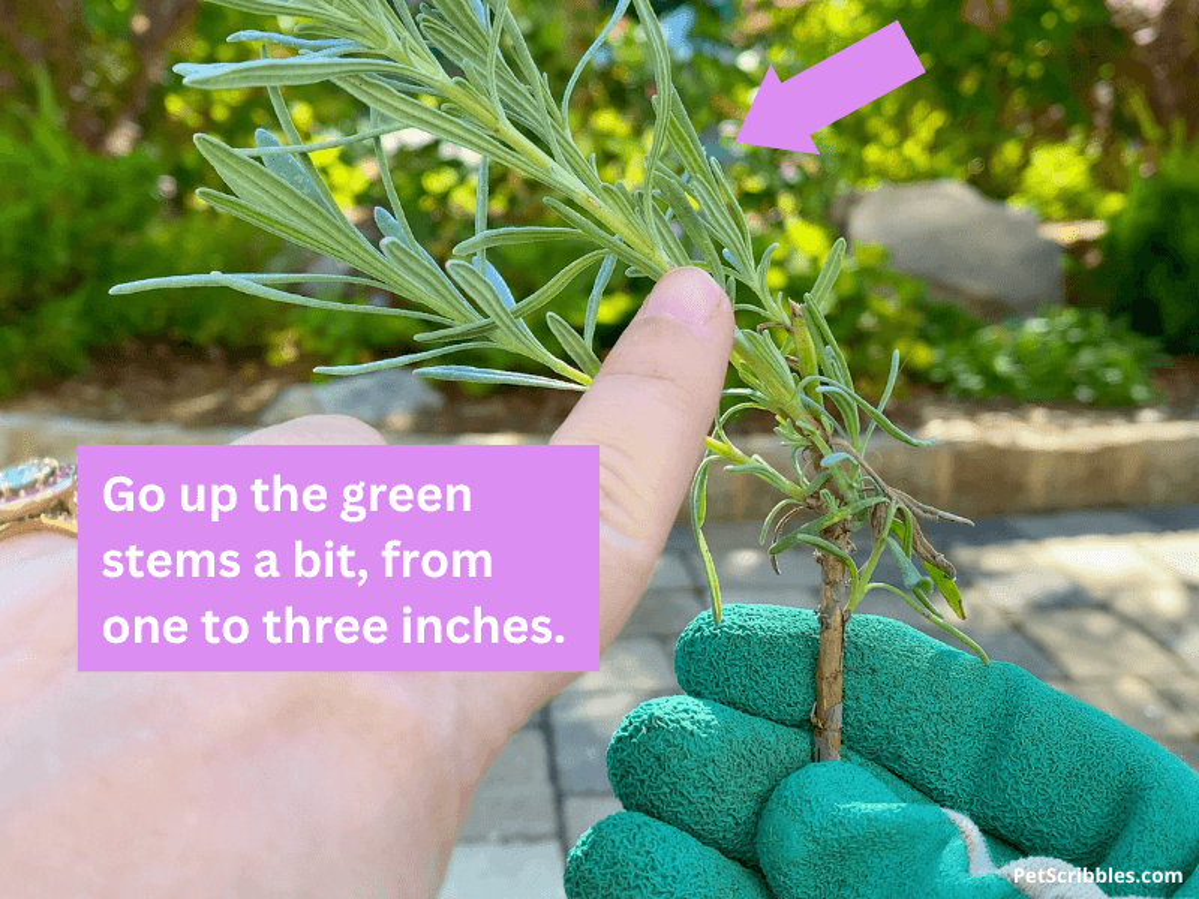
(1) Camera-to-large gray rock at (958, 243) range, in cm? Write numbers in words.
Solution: Three hundred eighteen centimetres.
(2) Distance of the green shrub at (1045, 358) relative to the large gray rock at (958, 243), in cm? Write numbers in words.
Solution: Sixty-six centimetres.
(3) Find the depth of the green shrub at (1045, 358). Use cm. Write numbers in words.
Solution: Two hundred fifty-nine centimetres.
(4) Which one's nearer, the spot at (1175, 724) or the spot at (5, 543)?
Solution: The spot at (5, 543).
